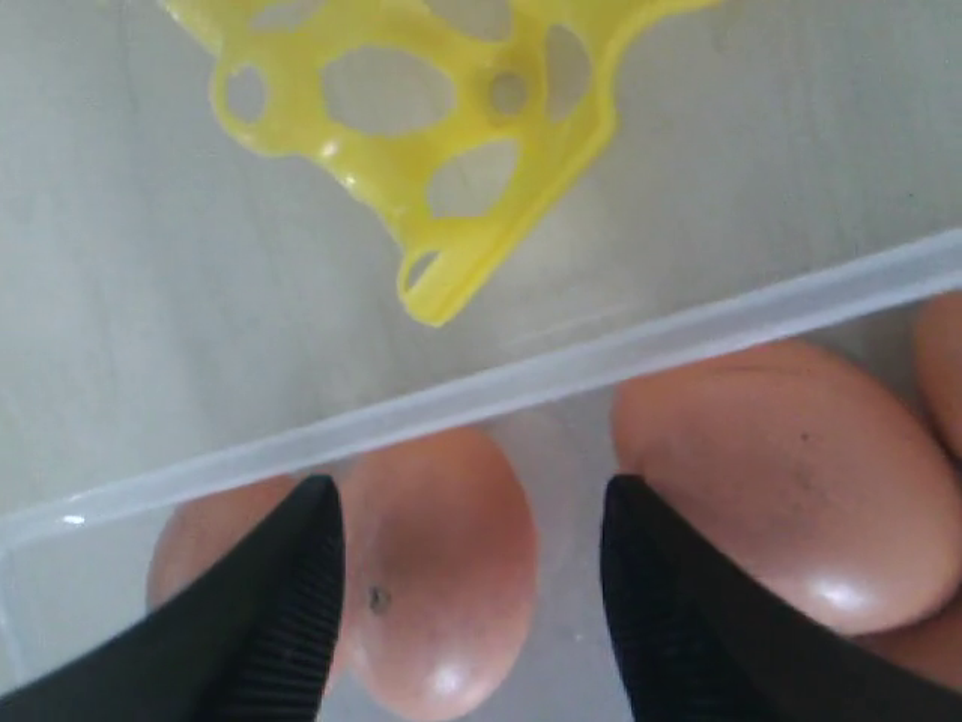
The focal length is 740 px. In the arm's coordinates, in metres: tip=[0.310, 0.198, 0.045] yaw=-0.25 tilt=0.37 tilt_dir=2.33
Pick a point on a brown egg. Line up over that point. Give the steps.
Brown egg: at (806, 473)
Where the gripper would land: (499, 494)
Offset right in the picture ≈ 0.049 m
Offset up in the picture ≈ 0.014 m
Picture right, in the arm's axes = (cos(yaw), sin(yaw)) = (cos(-0.25), sin(-0.25)) = (0.969, -0.247)
Picture up, in the arm's axes = (-sin(yaw), cos(yaw)) = (0.247, 0.969)
Move = offset right × picture right + offset up × picture up = 0.049 × (0.969, -0.247) + 0.014 × (0.247, 0.969) = (0.051, 0.001) m
New position = tip + move = (0.310, 0.198) + (0.051, 0.001) = (0.361, 0.199) m
Length of the move = √(0.051² + 0.001²) = 0.051 m
Lined up already (within 0.02 m)? 0.051 ≥ 0.02, so no
